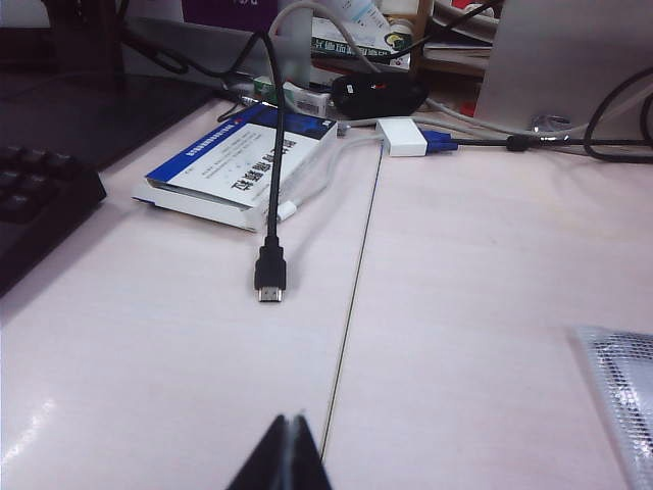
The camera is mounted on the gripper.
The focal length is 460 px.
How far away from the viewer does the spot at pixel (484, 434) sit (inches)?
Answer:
About 9.0 inches.
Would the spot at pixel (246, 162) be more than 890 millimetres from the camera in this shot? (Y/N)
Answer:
N.
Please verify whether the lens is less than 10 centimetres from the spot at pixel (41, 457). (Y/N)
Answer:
N.
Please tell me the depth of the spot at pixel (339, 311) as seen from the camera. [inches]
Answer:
About 11.3 inches.
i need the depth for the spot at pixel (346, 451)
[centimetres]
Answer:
About 21.7 centimetres.
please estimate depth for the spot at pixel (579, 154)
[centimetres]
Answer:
About 50.8 centimetres.
